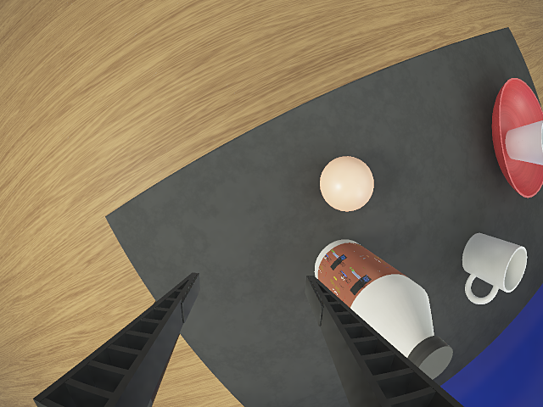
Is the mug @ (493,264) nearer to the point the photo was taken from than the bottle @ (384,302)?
no
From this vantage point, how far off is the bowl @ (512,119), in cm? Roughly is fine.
Estimated at 30 cm.
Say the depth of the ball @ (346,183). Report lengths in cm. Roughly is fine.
23 cm or so.
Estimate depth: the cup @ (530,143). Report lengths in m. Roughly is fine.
About 0.24 m.
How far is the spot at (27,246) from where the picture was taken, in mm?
Close to 829 mm.
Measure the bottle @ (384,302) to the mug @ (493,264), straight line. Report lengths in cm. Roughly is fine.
roughly 24 cm
